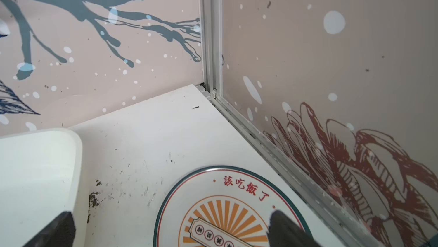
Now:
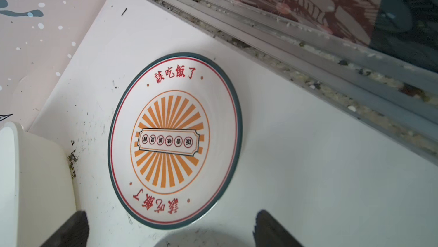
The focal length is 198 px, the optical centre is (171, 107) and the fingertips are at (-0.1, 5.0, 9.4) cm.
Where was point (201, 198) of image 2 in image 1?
out of view
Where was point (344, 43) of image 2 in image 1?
[379, 246]
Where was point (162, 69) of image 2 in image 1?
[233, 177]
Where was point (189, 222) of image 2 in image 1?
out of view
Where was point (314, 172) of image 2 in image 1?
out of view
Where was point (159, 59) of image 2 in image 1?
[233, 167]
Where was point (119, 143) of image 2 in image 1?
[169, 218]
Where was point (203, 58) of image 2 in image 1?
[279, 191]
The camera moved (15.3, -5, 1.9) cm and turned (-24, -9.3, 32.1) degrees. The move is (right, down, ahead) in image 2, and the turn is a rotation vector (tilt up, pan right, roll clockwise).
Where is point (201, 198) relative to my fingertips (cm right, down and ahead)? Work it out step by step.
Same point in image 1: out of view, so can't triangulate
Depth by eye ≈ 18.0 cm
Right of the camera ≈ 2.8 cm
Down from the camera ≈ 7.8 cm
From the fingertips = (right, down, depth) − fingertips = (2.8, 7.8, 18.0) − (-0.1, 5.0, 9.4) = (2.9, 2.8, 8.6) cm
Between the fingers? no
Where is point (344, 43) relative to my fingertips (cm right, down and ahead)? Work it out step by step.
Same point in image 1: (379, 246)
Lens distortion: small
Without the rotation = (379, 246) rotated by (24, 9.3, -32.1) degrees = (467, 17)
Shift in x = 467 − 344 = 123 px
Pixels from centre = 467 − 171 = 296 px
Depth = (focal length × move right − pixels from centre × move ahead) / shift = (198 × 15.3 − 296 × 1.9) / 123 = (3029.4 − 562.4) / 123 = 2467 / 123 = 20.1 cm
Right of the camera ≈ 17.7 cm
Down from the camera ≈ -6.1 cm
From the fingertips = (right, down, depth) − fingertips = (17.7, -6.1, 20.1) − (-0.1, 5.0, 9.4) = (17.8, -11.1, 10.7) cm
Between the fingers? no
